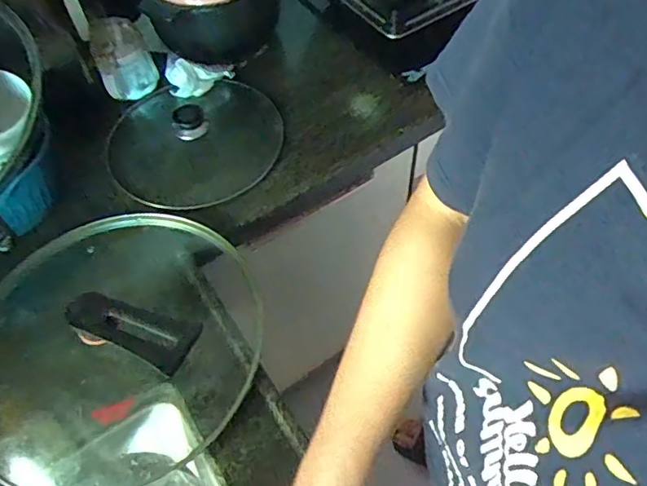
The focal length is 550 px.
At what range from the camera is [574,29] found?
0.693 feet

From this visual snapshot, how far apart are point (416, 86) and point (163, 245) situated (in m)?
0.468

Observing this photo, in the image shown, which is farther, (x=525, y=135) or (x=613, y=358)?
(x=525, y=135)

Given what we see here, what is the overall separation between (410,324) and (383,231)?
68.9cm

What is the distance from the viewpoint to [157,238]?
72.6 centimetres

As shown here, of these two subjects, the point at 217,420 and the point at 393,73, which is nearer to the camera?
the point at 217,420

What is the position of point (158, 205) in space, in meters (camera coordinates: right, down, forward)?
(-0.227, -0.051, 0.758)

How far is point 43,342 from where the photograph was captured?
2.241 ft

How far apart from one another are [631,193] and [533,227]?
4.1 cm

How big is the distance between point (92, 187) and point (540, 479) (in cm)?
69.4

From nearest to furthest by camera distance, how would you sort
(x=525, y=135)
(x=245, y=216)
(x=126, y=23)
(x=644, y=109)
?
1. (x=644, y=109)
2. (x=525, y=135)
3. (x=245, y=216)
4. (x=126, y=23)

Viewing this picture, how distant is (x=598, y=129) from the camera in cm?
19.7

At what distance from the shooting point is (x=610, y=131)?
0.629 feet

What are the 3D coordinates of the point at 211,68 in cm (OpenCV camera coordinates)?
(-17.2, -26.7, 84.8)

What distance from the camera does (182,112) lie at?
790mm

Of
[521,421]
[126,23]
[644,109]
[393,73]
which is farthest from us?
[393,73]

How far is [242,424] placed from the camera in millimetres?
594

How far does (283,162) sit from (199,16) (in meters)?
0.254

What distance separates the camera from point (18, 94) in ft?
2.138

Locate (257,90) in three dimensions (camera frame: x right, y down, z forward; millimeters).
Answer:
(-104, -242, 878)

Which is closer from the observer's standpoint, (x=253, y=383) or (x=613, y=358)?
(x=613, y=358)

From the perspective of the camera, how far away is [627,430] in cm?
20.5

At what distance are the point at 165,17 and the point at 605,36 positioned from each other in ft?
2.392
